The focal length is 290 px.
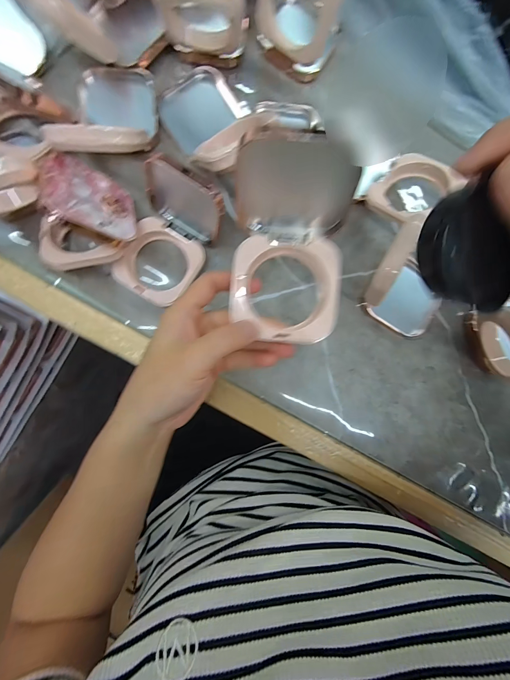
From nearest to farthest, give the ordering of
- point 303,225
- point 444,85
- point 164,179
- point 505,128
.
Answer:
1. point 505,128
2. point 303,225
3. point 164,179
4. point 444,85

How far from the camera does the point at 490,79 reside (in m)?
0.290

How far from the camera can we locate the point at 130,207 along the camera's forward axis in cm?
29.0

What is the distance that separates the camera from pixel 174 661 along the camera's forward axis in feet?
0.557

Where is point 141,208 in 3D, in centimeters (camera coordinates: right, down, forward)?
(-12.4, -14.4, 32.1)

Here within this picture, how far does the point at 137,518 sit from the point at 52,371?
0.323 meters

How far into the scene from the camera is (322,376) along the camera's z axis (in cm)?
32.9

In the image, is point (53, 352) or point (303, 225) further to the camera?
point (53, 352)

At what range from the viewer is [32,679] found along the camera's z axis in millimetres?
187

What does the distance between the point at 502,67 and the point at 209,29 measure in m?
0.286

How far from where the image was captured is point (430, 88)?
33.2cm

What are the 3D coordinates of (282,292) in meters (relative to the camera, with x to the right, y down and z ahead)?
(0.030, -0.053, 0.328)

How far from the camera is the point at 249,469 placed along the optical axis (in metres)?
0.346

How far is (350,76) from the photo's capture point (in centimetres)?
37.2

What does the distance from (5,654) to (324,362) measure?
36.0 cm

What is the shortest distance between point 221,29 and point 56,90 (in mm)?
177

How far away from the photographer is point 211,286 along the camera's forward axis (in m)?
0.230

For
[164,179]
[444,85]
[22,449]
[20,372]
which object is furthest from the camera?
[22,449]

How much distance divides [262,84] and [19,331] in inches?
16.08

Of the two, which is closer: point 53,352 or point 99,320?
point 99,320

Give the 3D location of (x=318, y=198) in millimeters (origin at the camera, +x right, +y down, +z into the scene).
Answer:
(51, -113, 235)

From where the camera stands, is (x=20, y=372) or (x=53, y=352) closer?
(x=20, y=372)

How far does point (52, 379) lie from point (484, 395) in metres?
0.615
